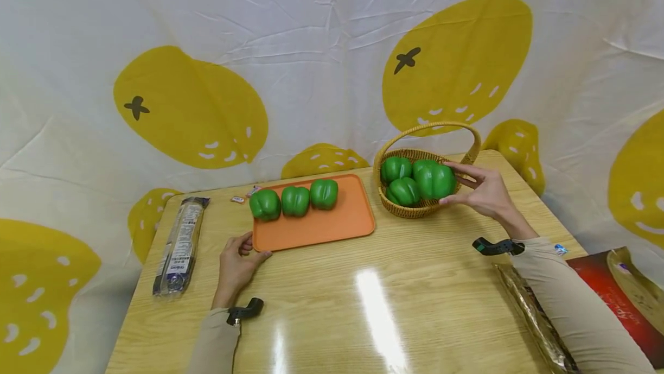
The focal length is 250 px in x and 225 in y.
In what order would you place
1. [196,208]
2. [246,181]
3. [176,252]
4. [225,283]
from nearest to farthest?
[225,283] → [176,252] → [196,208] → [246,181]

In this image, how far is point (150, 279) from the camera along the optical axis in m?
0.566

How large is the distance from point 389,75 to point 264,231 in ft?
1.652

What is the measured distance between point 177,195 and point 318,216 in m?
0.444

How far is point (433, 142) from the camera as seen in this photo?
2.253 ft

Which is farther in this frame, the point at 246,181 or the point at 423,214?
the point at 246,181

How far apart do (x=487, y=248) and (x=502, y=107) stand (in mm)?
482

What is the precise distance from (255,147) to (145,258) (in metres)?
0.410

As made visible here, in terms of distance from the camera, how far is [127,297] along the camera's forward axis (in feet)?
1.820

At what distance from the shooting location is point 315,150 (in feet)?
2.279

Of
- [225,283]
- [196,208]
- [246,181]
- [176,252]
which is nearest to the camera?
[225,283]

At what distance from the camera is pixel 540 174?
647 mm

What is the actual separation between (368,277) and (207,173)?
0.538m

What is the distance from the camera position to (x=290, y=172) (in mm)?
747

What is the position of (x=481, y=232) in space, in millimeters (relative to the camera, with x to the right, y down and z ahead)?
(349, 117, 587)

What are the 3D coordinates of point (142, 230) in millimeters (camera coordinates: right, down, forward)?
(-480, 123, 636)

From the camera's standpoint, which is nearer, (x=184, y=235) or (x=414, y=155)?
(x=184, y=235)

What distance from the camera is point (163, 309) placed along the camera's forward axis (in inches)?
20.98

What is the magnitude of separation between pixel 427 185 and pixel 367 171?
0.260m

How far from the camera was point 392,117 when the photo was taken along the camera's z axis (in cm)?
62.6

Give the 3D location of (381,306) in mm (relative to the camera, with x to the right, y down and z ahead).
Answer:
(101, 270, 512)

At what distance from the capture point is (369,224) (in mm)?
628
